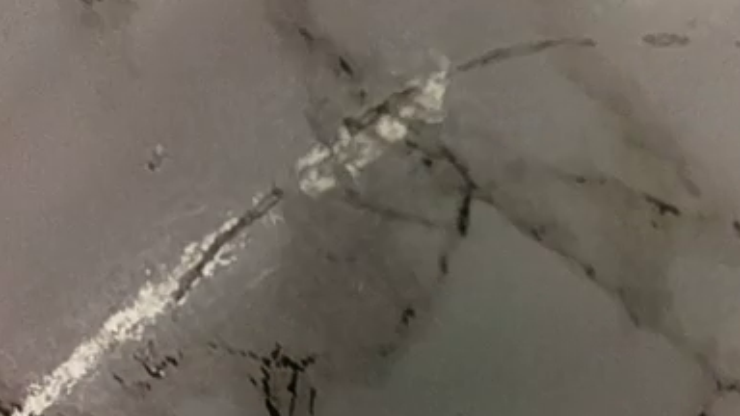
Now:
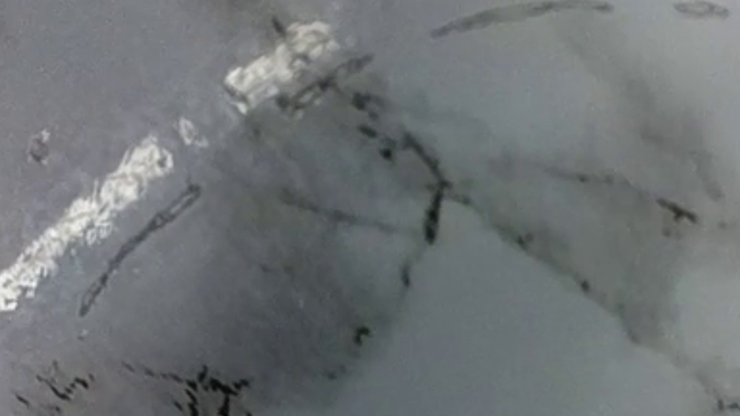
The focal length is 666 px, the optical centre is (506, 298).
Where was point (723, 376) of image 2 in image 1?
[719, 357]
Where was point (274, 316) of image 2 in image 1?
[337, 299]
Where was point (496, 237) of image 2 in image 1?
[515, 230]
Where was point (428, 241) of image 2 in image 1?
[461, 234]
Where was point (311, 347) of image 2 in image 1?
[366, 327]
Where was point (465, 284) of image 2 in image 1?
[491, 270]
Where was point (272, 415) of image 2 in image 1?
[332, 390]
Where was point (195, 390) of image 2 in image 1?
[269, 366]
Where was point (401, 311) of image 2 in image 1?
[440, 294]
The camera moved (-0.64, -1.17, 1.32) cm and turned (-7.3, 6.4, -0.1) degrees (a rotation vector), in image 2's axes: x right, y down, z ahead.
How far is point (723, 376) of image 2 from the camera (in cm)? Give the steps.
In image 1: (719, 357)
Lens distortion: too large to triangulate
Depth by eye ≈ 7.1 cm
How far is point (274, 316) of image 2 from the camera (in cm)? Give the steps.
In image 1: (337, 299)
Lens distortion: too large to triangulate
Depth by eye ≈ 6.4 cm
